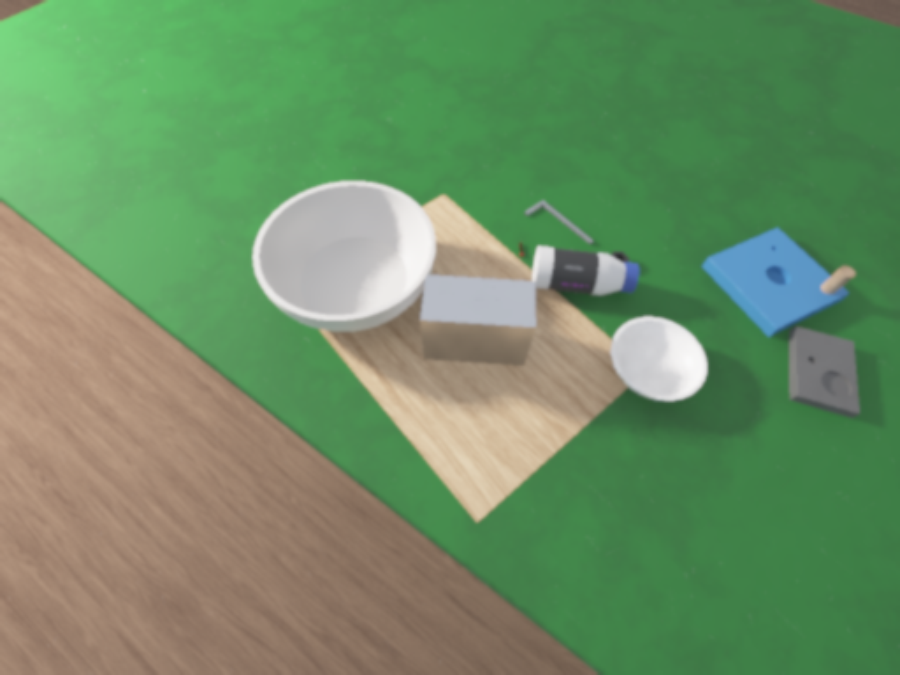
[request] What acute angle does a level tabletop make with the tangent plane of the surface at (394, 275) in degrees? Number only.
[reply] 0
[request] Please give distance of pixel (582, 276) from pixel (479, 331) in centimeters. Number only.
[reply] 13.6
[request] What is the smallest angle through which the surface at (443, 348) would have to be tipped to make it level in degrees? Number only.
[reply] 90
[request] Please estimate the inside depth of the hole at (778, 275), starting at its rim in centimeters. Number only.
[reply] 0.9
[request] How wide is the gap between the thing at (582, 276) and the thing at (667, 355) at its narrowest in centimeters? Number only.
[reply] 3.6
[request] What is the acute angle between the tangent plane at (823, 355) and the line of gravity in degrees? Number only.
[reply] 89
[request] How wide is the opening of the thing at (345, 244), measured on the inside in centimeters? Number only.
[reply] 16.6
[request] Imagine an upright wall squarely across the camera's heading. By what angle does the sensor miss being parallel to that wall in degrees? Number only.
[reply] 59
